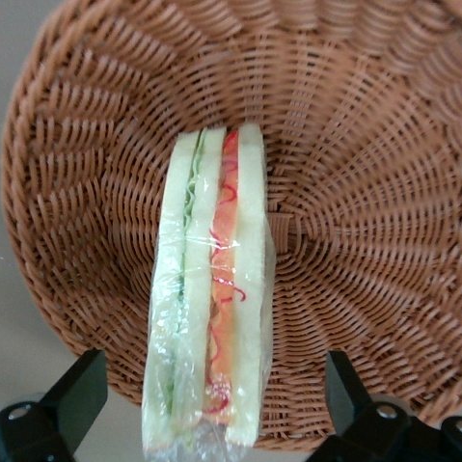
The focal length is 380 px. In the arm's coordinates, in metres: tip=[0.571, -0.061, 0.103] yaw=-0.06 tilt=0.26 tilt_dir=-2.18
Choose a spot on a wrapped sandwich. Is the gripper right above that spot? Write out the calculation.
Wrapped sandwich: at (209, 318)
Where the gripper would land: (218, 356)
Offset right in the image ≈ -0.004 m
Offset up in the image ≈ 0.017 m
Image right, in the arm's axes = (cos(yaw), sin(yaw)) = (cos(-0.06), sin(-0.06)) = (0.998, -0.060)
Image up, in the arm's axes = (-sin(yaw), cos(yaw)) = (0.060, 0.998)
Move = offset right × image right + offset up × image up = -0.004 × (0.998, -0.060) + 0.017 × (0.060, 0.998) = (-0.003, 0.017) m
New position = tip + move = (0.571, -0.061) + (-0.003, 0.017) = (0.568, -0.044) m
Distance to move = √((-0.003)² + 0.017²) = 0.017 m
Lined up (within 0.02 m)? 0.017 < 0.02, so yes
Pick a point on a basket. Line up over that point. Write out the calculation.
Basket: at (397, 192)
Where the gripper would land: (218, 356)
Offset right in the image ≈ 0.088 m
Offset up in the image ≈ 0.052 m
Image right, in the arm's axes = (cos(yaw), sin(yaw)) = (cos(-0.06), sin(-0.06)) = (0.998, -0.060)
Image up, in the arm's axes = (-sin(yaw), cos(yaw)) = (0.060, 0.998)
Move = offset right × image right + offset up × image up = 0.088 × (0.998, -0.060) + 0.052 × (0.060, 0.998) = (0.091, 0.047) m
New position = tip + move = (0.571, -0.061) + (0.091, 0.047) = (0.662, -0.014) m
Distance to move = √(0.091² + 0.047²) = 0.102 m
Lined up before moving (within 0.02 m)? 0.102 ≥ 0.02, so no
